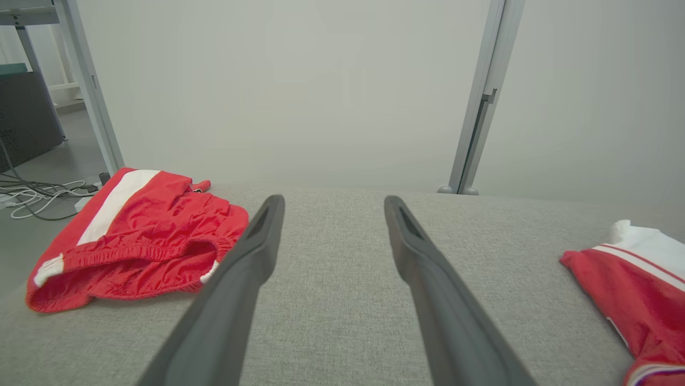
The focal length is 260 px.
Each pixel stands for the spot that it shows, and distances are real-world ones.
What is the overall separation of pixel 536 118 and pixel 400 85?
34.1 cm

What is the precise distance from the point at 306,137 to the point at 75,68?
2.219 feet

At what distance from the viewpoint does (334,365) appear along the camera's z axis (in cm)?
18.5

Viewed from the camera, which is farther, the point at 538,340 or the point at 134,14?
the point at 134,14

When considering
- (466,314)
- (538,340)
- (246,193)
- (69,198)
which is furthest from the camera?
(69,198)

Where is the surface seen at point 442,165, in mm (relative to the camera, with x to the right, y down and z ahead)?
(273, -58, 696)

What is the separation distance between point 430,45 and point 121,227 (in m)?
0.642

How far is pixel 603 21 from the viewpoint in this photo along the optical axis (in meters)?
0.513

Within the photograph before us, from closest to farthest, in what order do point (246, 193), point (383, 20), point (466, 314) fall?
point (466, 314) → point (246, 193) → point (383, 20)

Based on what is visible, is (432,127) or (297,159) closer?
(432,127)

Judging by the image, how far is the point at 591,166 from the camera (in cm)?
65.6

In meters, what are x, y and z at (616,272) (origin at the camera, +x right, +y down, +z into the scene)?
(0.247, 0.075, 0.220)

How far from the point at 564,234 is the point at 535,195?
1.511ft

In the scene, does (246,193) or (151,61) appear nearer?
(246,193)

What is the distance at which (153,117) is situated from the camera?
712 millimetres

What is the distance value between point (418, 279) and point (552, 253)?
0.306m

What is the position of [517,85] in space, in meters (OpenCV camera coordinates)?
(0.409, -0.237, 0.590)

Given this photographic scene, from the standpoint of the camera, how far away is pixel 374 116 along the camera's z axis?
0.653m

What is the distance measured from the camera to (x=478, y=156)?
2.221ft

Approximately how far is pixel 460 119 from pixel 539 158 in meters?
0.238

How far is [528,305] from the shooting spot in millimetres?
225

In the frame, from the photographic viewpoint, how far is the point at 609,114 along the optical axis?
59.5 centimetres

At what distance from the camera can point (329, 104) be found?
0.651 metres
